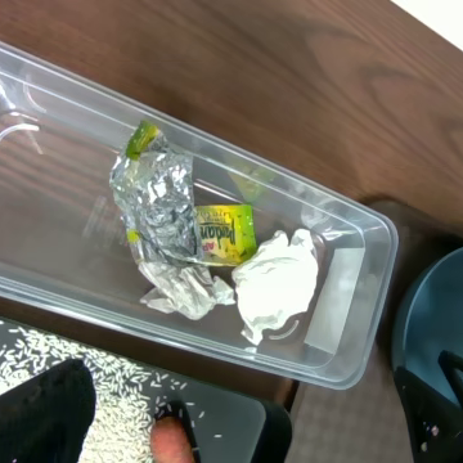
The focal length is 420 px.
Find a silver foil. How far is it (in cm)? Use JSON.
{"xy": [151, 180], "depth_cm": 27.4}
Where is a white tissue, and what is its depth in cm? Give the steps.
Location: (274, 278)
Endpoints: (238, 307), (314, 256)
Apparent size = √((314 - 238)² + (307 - 256)²) = 92 px
Real size ≈ 8.2 cm
Distance = focal length · real size / apparent size = 420 · 8.2 / 92 = 37.4 cm
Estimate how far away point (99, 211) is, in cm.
33.5
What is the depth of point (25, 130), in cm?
32.1
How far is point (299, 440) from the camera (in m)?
0.378
